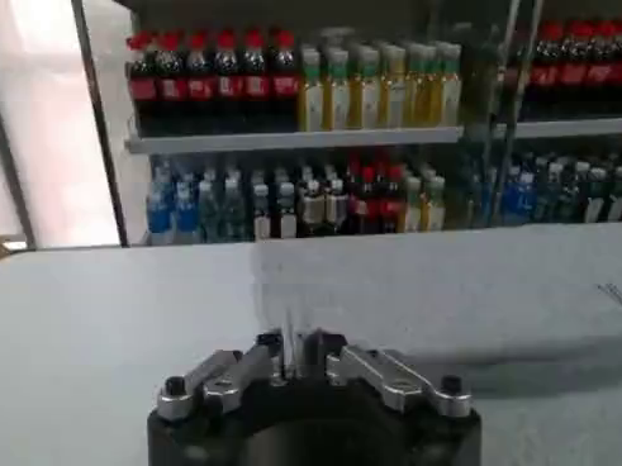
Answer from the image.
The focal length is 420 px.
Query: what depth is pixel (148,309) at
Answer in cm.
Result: 30.0
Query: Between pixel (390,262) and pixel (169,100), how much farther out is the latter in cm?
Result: 66.3
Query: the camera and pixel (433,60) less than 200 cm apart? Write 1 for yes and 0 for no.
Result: 1
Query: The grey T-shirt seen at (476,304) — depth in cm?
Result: 31.7
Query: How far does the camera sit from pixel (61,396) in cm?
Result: 22.4
